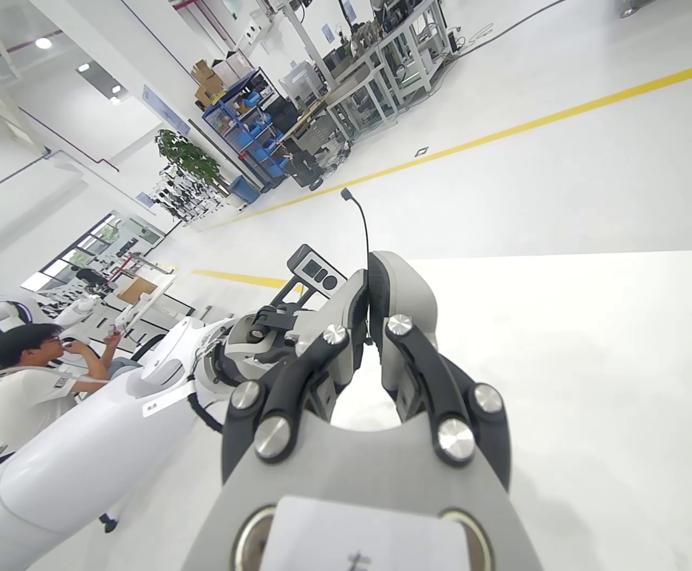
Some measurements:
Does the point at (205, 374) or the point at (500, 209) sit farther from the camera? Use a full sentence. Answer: Ranking the point at (205, 374) and the point at (500, 209) by depth, the farther comes out as the point at (500, 209).
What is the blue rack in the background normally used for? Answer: Storing parts and boxes
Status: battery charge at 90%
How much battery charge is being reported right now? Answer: The battery charge is reported as 90%.
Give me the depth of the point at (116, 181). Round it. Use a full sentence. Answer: The camera is separated from the point at (116, 181) by 5.2 m.
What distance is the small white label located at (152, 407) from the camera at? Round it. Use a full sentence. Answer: Looking through the camera, the small white label located at (152, 407) is about 0.2 m away.
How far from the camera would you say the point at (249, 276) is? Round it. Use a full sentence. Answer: From the viewpoint of this photo, the point at (249, 276) is 2.9 m away.
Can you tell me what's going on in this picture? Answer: A robot gripper pinches a thin black strip above a white surface in a bright workshop, with another robot arm, a seated person, shelves and equipment around it.
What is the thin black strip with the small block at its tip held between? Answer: It is held between the two grey and black fingers of the gripper.
